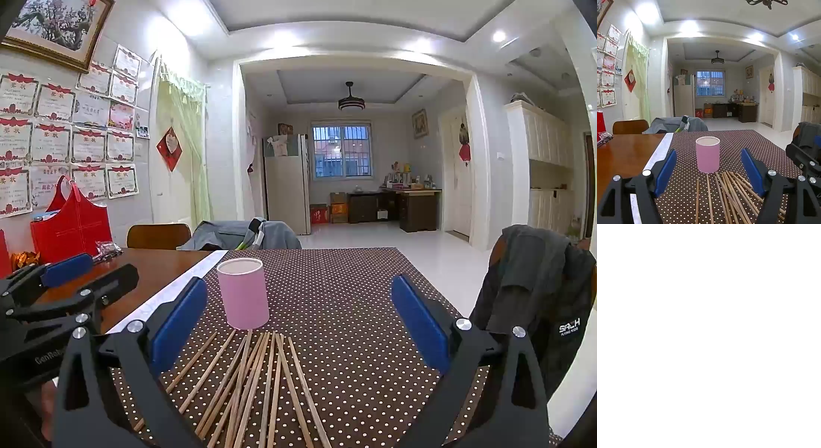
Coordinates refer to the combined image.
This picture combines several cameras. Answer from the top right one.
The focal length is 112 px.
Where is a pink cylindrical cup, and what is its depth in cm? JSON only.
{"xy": [707, 154], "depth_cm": 33.8}
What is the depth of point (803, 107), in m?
2.445
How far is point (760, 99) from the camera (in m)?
3.798
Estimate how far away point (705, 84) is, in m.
4.849
